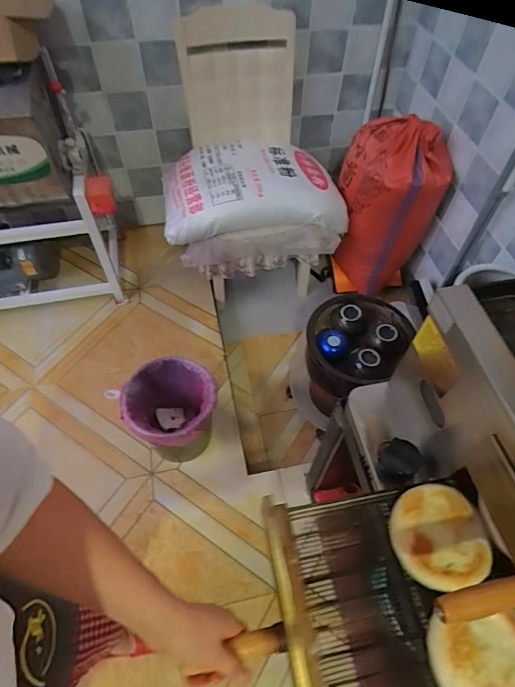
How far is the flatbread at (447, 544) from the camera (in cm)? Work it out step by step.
Edges: (440, 483), (440, 592)
Actual size ~ 14.2 cm
Size in pixels = 592 - 483 = 109 px
Focal length ~ 410 px
Distance from the camera = focal length * actual size / size in pixels = 410 * 14.2 / 109 = 53.4 cm
